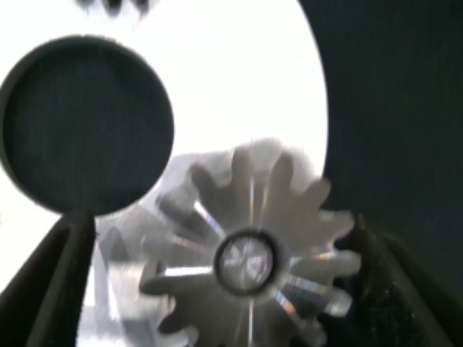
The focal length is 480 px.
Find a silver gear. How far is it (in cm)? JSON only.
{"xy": [246, 265], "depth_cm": 10.5}
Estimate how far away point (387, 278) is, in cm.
10.1
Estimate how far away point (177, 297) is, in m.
0.106
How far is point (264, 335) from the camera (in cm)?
10.5
